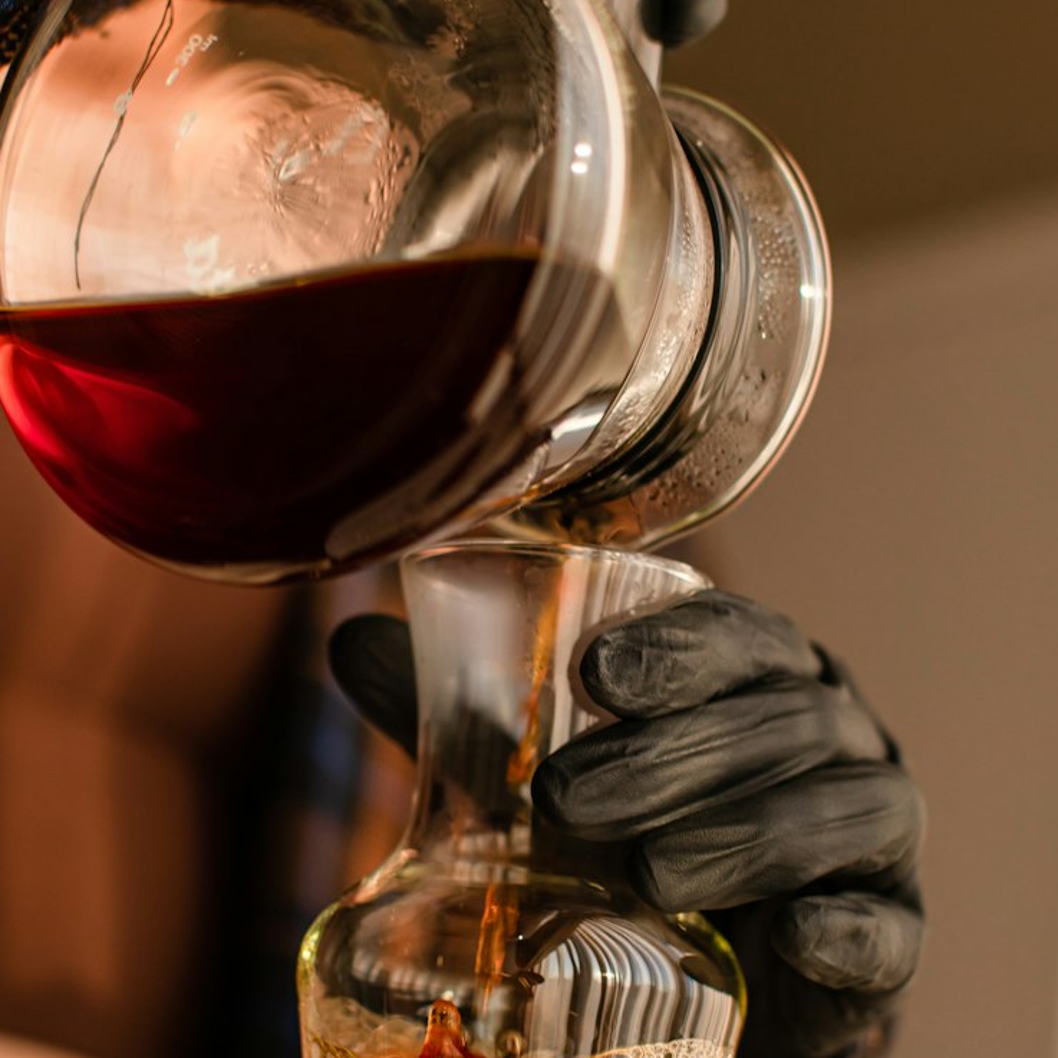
How far is the ribbed glass decanter near (x=511, y=1001) away from the glass carafe near (x=376, y=226)?
13.0 cm.

Compute the norm of the vector from the surface at (x=513, y=839) to the black nitrile glove near (x=731, y=807).
4.8 cm.

What's the depth to the glass carafe near (x=376, y=226)?
43.2 cm.

